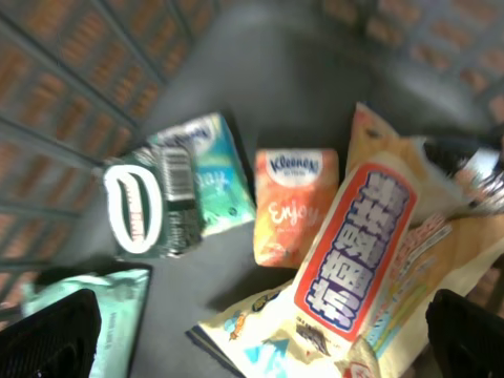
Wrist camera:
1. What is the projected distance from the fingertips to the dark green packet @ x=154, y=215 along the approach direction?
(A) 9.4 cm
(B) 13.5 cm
(A) 9.4 cm
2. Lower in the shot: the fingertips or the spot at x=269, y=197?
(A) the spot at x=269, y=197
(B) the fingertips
(B) the fingertips
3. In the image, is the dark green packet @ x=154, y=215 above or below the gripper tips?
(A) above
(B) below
(A) above
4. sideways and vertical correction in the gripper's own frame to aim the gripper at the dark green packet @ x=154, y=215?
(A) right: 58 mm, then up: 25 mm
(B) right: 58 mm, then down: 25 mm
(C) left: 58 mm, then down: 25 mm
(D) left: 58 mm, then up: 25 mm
(C) left: 58 mm, then down: 25 mm
